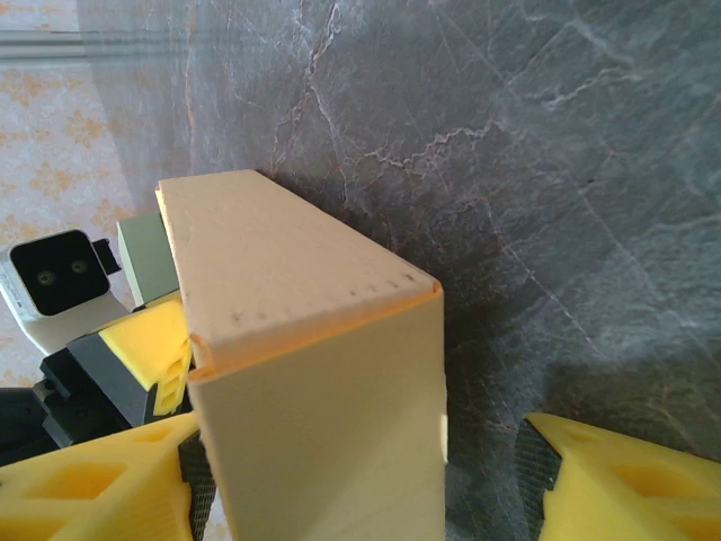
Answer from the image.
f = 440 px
(1) How far would I have to move to get from point 590,92 to point 535,328 in a straight line (cm)?
Solution: 4.6
(2) camera to point 590,92 distance pls
I need it in cm.
Solution: 6.9
(3) Work out which of point 630,162 and point 352,254 is closer to the camera.
Solution: point 630,162
(4) Estimate how far from the lens point 535,328 is. I need it in cm.
Solution: 9.1
